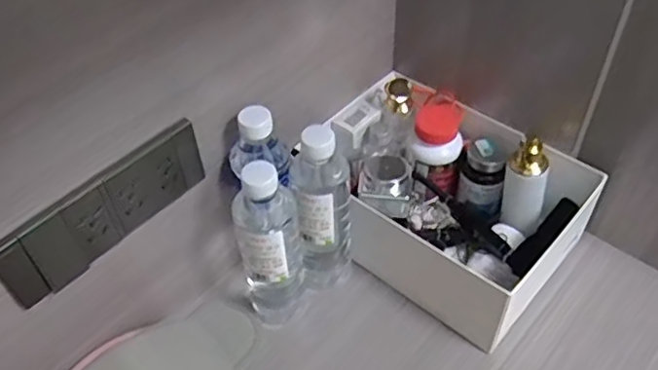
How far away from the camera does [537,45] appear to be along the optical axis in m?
0.643

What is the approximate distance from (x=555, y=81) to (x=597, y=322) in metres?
0.255

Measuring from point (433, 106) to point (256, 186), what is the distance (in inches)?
11.17

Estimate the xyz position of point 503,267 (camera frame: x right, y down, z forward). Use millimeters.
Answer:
(193, 91, 684)

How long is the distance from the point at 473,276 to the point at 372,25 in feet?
1.091

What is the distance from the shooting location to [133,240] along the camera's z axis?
26.49 inches

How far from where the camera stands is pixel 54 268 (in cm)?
51.3

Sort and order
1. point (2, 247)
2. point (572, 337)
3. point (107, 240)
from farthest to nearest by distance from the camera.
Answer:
point (572, 337) > point (107, 240) > point (2, 247)

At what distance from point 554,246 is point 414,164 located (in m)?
0.183

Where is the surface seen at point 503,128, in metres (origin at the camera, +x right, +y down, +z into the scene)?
(0.205, -0.067, 0.726)

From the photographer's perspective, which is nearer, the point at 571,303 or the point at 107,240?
the point at 107,240

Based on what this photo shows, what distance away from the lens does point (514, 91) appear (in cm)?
70.4

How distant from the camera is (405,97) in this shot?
726 mm

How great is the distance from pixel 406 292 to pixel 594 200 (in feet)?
0.771

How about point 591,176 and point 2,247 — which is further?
point 591,176

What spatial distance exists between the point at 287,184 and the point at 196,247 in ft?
0.500

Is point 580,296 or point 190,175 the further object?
point 580,296

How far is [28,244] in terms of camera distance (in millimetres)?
484

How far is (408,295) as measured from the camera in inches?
27.45

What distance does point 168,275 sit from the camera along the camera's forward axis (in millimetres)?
685

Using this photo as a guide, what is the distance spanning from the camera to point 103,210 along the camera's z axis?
0.530m

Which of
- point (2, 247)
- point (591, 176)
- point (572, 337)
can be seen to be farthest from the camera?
point (591, 176)

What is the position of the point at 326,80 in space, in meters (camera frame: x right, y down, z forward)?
(-0.003, -0.128, 0.759)
